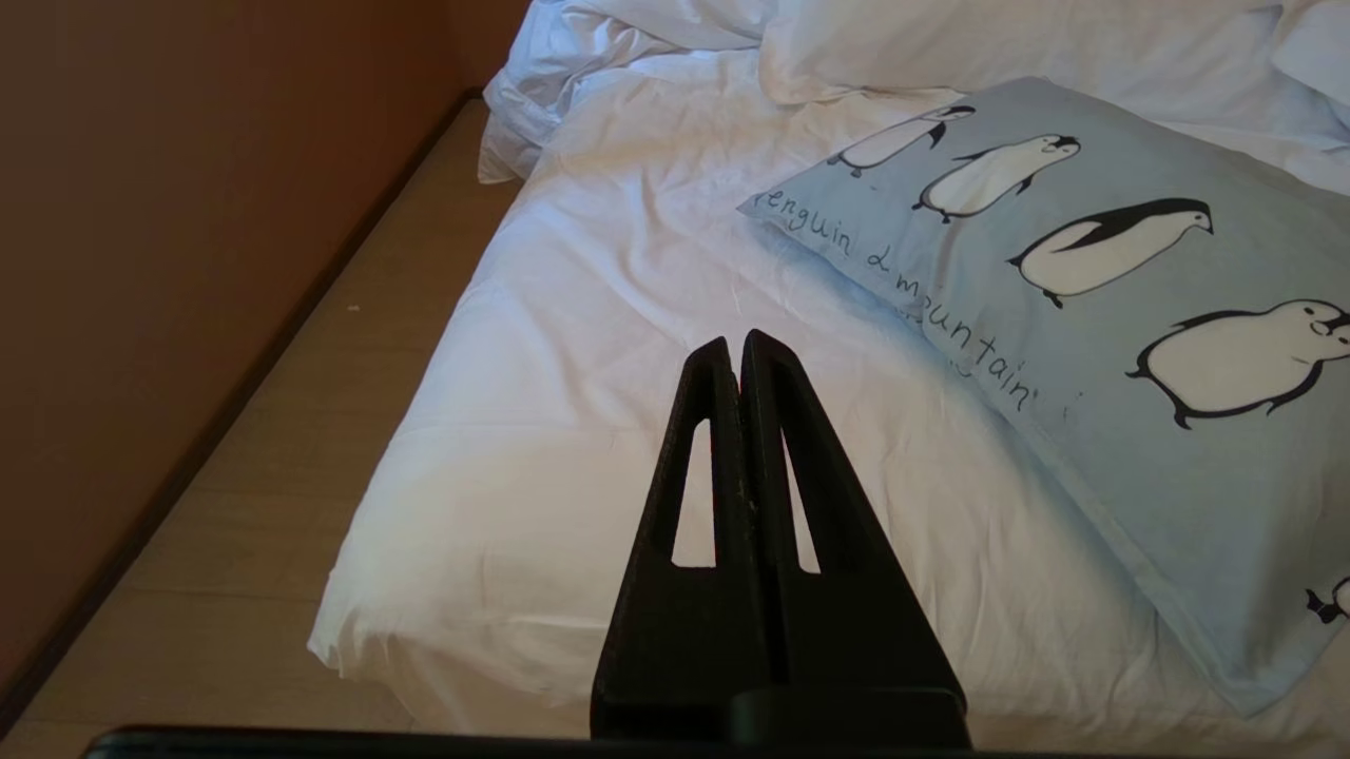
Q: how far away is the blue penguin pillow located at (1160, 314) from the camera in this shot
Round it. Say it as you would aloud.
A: Forty-three centimetres
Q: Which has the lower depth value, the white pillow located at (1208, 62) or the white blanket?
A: The white blanket
